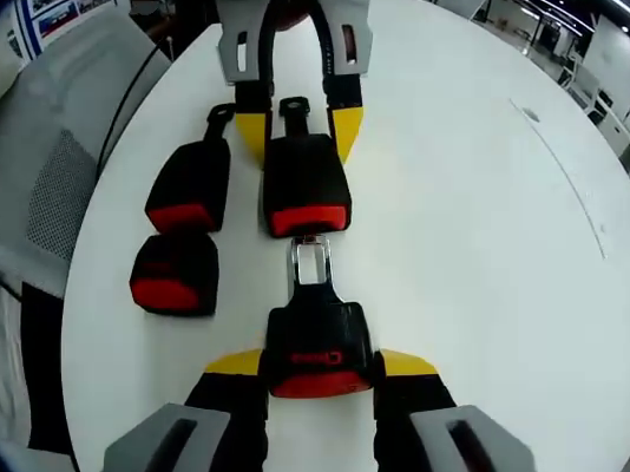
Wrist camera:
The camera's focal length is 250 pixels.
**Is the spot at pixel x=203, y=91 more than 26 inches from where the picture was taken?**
no

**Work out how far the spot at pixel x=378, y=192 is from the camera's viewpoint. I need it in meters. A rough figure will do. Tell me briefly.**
In this image, the depth of the spot at pixel x=378, y=192 is roughly 0.18 meters.

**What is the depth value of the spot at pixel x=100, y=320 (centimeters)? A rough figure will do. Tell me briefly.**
The spot at pixel x=100, y=320 appears at a camera distance of 13 centimeters.

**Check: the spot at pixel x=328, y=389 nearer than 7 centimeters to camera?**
no

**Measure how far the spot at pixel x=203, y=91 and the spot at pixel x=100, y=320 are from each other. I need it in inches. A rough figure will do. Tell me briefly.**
Straight-line distance, the spot at pixel x=203, y=91 to the spot at pixel x=100, y=320: 11 inches.

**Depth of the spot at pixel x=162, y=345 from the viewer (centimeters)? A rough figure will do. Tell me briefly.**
The z-distance from the camera to the spot at pixel x=162, y=345 is 12 centimeters.

